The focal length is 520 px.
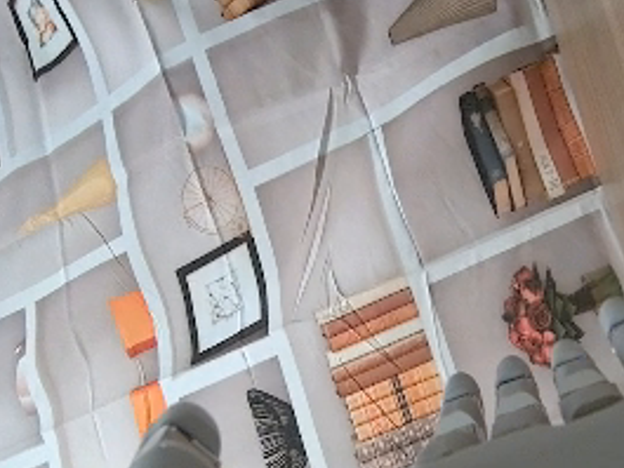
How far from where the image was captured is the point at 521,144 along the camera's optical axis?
505mm

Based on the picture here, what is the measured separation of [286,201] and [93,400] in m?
0.303

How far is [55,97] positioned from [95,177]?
5.03 inches

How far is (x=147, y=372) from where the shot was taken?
62.7cm

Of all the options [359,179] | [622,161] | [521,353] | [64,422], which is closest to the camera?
[622,161]

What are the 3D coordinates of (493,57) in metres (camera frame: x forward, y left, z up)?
(0.524, -0.186, 0.164)

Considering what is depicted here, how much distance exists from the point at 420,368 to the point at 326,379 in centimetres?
10.0

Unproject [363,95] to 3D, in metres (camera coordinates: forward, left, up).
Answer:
(0.590, -0.062, 0.137)

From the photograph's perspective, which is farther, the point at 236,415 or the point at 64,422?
the point at 64,422

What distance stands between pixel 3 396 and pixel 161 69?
39.7cm

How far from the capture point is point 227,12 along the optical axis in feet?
2.125

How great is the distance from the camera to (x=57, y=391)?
2.178 ft

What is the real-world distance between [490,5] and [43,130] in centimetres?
55.7

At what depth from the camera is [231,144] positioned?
627mm

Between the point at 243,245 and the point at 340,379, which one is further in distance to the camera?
the point at 243,245

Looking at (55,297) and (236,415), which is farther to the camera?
(55,297)

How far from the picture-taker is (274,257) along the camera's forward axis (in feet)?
1.944

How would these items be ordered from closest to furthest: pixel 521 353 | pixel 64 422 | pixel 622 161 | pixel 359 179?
pixel 622 161 < pixel 521 353 < pixel 359 179 < pixel 64 422

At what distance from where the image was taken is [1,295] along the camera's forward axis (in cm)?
72.6

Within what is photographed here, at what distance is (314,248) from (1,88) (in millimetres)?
482

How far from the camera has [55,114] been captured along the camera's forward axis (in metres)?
0.750

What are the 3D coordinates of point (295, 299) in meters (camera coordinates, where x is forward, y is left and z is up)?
(0.569, 0.013, -0.066)

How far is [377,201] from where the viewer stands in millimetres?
555
